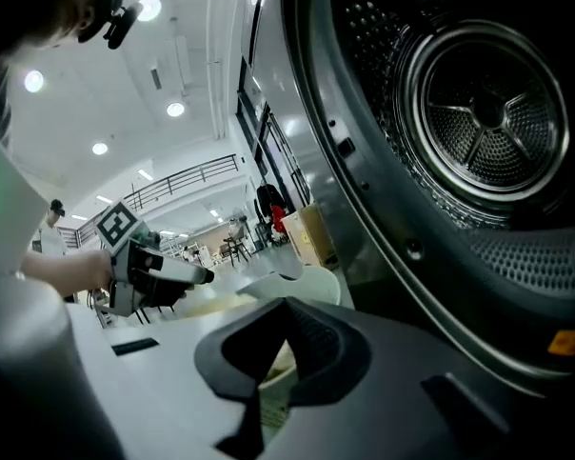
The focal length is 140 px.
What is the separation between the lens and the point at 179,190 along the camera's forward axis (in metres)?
4.130

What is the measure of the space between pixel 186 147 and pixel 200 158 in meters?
0.857

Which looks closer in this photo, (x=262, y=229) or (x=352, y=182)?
(x=352, y=182)

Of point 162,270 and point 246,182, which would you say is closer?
point 162,270

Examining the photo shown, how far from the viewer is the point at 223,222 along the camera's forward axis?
5424 mm

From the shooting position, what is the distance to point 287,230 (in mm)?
1356

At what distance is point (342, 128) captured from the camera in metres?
0.124

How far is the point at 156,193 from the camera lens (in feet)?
12.622

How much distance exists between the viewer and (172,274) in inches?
5.70

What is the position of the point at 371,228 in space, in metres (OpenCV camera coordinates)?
(0.090, -0.002, 0.141)

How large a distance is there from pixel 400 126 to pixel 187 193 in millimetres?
5481

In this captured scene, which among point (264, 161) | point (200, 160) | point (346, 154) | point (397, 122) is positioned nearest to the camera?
point (346, 154)

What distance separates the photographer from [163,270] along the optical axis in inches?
5.60

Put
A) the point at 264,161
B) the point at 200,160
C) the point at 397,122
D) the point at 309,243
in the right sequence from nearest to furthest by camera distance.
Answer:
the point at 397,122
the point at 309,243
the point at 264,161
the point at 200,160

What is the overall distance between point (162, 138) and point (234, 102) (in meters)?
2.917

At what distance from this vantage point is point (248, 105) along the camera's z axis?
307.6 cm

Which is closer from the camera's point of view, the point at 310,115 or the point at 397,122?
the point at 310,115

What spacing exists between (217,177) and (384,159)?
553.9cm

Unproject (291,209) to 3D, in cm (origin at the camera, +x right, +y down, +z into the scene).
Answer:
(9.7, -47.2, 319.1)

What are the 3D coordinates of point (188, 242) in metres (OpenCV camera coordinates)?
(-3.918, 0.505, 4.948)

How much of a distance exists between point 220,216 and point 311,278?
578.9cm

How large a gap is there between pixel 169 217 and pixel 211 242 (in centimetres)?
185.9

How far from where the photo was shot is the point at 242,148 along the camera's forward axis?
397.7 centimetres
